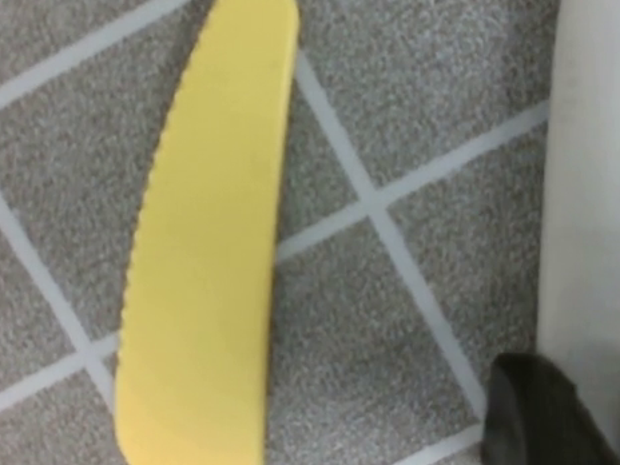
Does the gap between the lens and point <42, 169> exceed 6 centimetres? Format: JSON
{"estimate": true}
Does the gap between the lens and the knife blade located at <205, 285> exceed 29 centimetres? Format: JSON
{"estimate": false}
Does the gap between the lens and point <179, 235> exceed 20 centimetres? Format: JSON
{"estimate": false}
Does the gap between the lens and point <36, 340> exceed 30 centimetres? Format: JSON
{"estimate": false}
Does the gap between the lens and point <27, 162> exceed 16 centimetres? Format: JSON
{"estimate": false}
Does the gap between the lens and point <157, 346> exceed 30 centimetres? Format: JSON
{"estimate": false}
